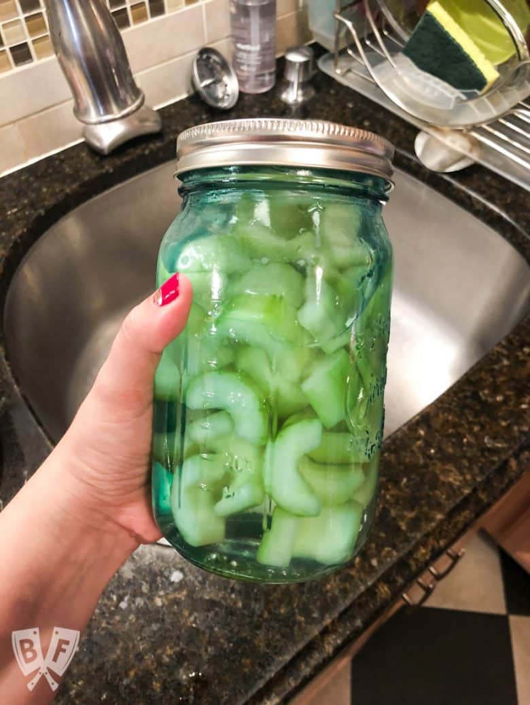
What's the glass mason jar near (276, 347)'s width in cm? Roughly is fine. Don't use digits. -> nine centimetres
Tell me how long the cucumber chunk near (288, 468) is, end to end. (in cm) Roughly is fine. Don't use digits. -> three centimetres
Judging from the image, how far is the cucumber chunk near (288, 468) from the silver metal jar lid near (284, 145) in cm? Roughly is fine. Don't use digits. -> thirteen centimetres
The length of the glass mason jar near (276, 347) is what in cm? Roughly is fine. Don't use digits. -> nineteen centimetres
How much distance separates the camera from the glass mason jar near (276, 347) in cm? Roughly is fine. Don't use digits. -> thirty-four centimetres
